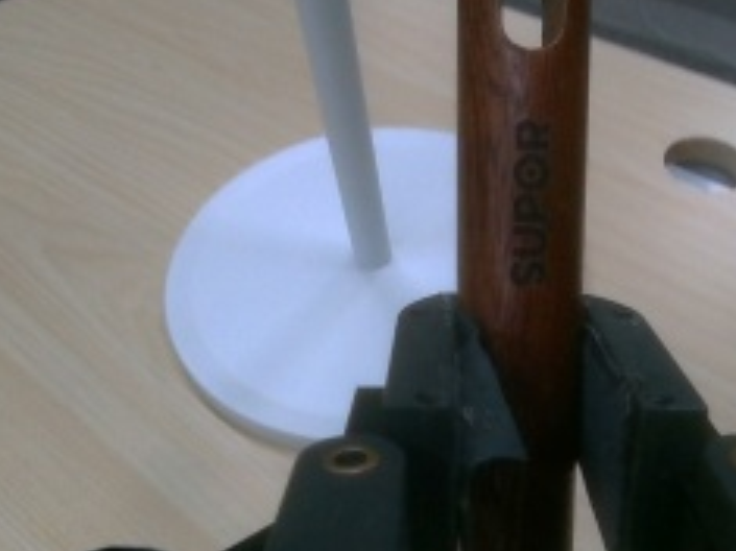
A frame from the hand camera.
Q1. Distance, the brown wooden handle at (524, 176) to point (618, 180) (mm)? Roughly is fine.
A1. 321mm

Q2. Estimate the camera's range to point (321, 411). I need it in mm. Roughly is fine.
A2. 296mm

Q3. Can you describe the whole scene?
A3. A gripper with dark jaws is holding a brown wooden handle marked SUPOR upright over a light wood-grain table. Behind it stands a white round base with a slim pole rising from it. A round hole in the tabletop can be seen at the right.

Q4. in the picture how much farther away point (364, 129) is than the brown wooden handle at (524, 176)
I need it in mm. Roughly is fine.
A4. 201mm

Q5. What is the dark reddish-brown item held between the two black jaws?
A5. It is a wooden handle, probably of a kitchen utensil.

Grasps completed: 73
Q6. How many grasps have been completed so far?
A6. So far, 73 grasps have been completed.

